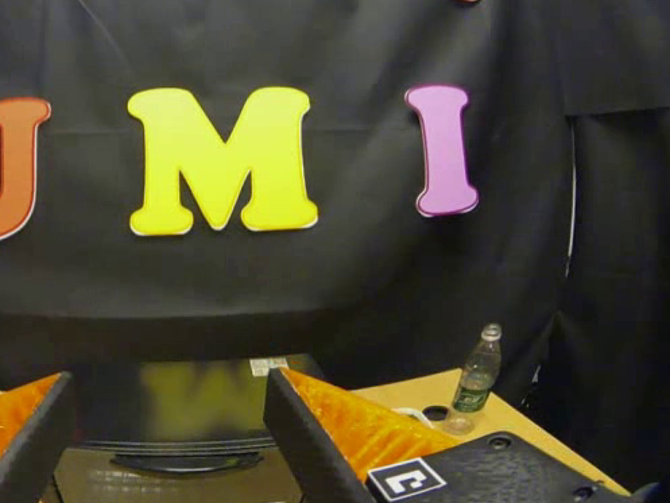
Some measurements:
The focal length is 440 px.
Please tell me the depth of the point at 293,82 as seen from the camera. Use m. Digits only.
0.706
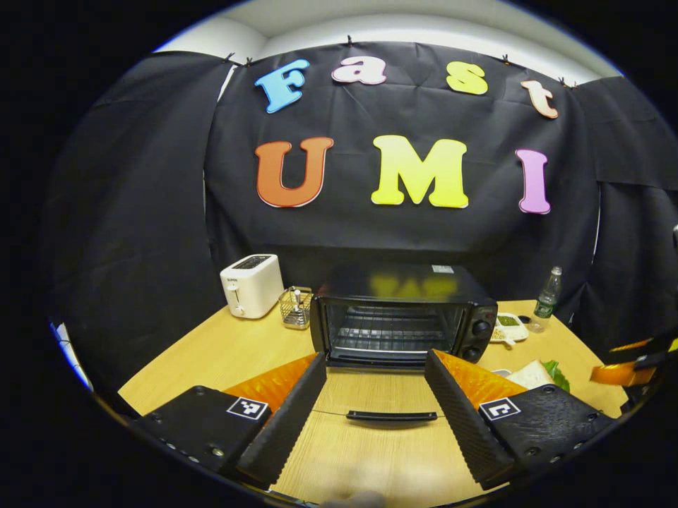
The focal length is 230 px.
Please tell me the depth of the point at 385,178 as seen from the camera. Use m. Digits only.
0.676
